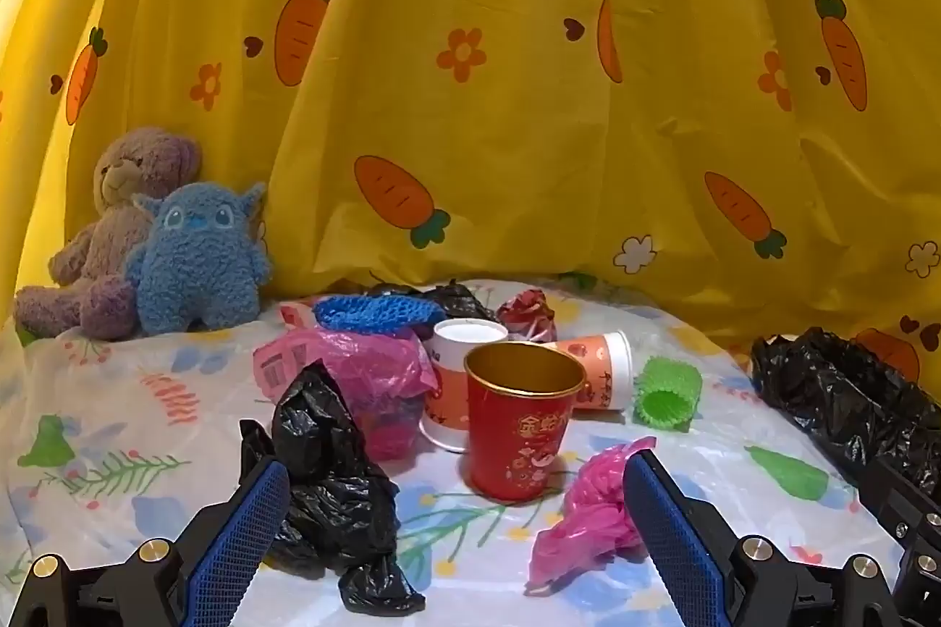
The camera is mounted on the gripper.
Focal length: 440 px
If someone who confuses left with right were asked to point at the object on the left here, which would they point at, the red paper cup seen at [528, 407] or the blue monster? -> the red paper cup
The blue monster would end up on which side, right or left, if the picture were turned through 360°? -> left
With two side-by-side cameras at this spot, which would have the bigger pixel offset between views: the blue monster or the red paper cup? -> the red paper cup
